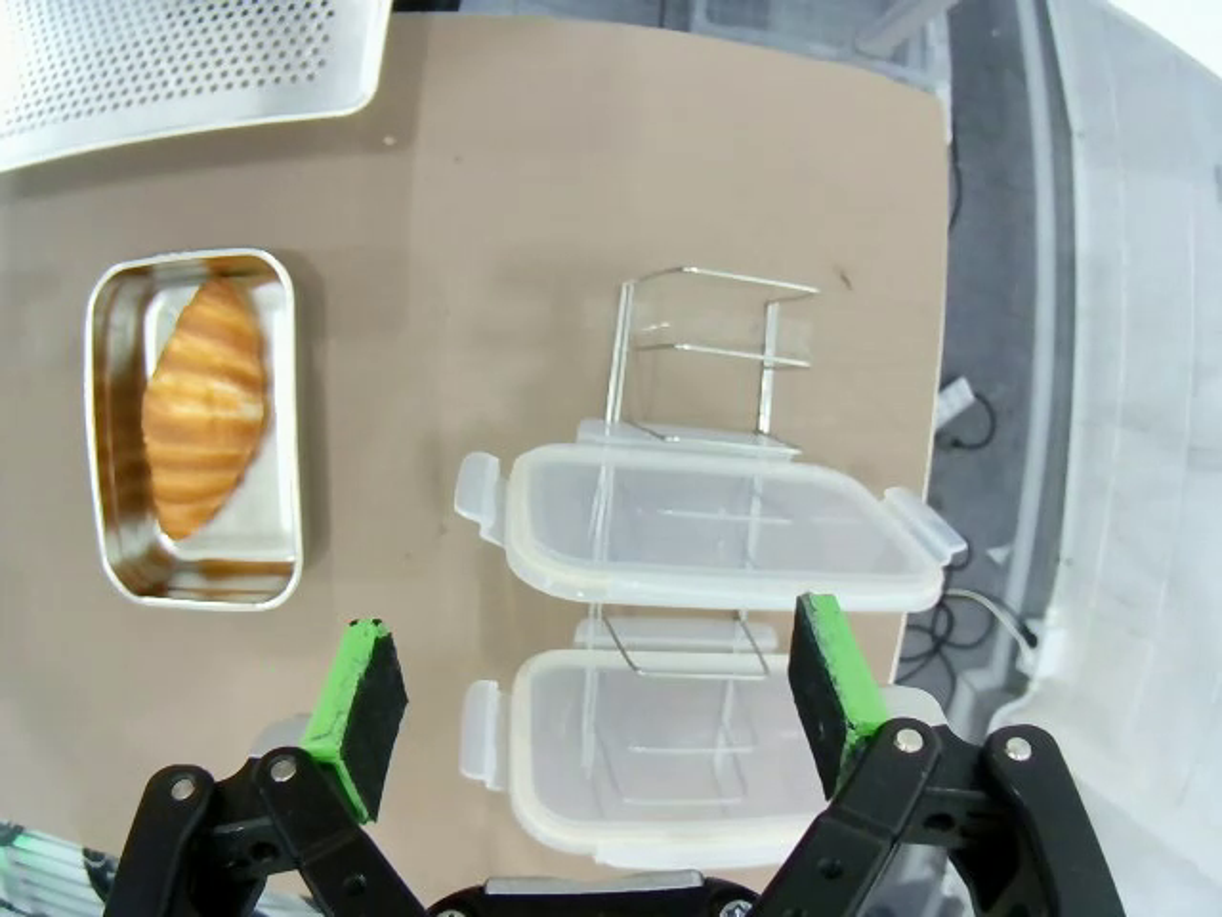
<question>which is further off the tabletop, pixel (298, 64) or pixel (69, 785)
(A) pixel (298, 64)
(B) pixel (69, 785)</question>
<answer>A</answer>
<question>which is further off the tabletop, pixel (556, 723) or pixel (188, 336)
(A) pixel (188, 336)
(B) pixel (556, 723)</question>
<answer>B</answer>
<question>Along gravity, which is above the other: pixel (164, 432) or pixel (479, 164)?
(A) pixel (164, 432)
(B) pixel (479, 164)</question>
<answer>A</answer>
